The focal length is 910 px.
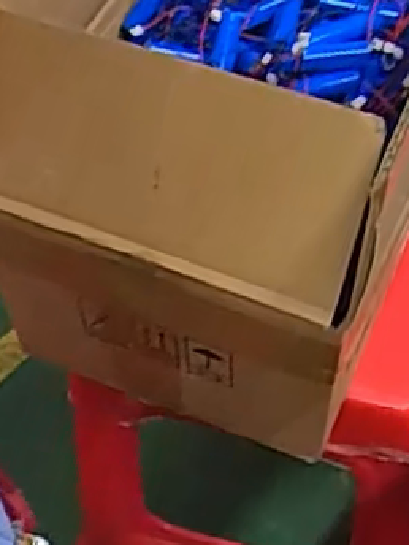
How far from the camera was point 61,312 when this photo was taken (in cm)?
53.6

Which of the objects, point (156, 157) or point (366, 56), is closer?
point (156, 157)

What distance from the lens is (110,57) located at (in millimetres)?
431

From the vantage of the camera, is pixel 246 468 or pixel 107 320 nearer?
pixel 107 320

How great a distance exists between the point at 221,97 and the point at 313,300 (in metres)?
0.105

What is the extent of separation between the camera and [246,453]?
1.063m

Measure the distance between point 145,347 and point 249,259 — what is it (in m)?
0.112

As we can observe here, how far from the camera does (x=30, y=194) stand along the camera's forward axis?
0.479 meters

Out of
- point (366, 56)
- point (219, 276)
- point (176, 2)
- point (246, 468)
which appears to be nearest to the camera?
point (219, 276)

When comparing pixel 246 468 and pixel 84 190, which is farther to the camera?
pixel 246 468

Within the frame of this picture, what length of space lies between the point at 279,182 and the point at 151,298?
0.338 feet

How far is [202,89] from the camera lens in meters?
0.419

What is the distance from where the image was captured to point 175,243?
18.20 inches

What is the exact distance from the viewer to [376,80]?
0.532 meters

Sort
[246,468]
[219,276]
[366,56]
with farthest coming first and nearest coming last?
[246,468] → [366,56] → [219,276]

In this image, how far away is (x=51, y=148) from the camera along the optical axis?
0.467 meters

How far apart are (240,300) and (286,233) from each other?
43 millimetres

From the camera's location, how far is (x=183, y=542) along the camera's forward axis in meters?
0.824

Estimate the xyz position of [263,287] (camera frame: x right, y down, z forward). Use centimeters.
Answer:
(2.9, 0.7, 44.1)

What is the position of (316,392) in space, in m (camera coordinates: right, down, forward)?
(0.060, 0.065, 0.489)

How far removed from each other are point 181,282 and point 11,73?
0.446 ft

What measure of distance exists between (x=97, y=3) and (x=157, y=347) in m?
0.207

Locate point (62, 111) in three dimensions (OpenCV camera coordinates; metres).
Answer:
(-0.071, -0.081, 0.457)
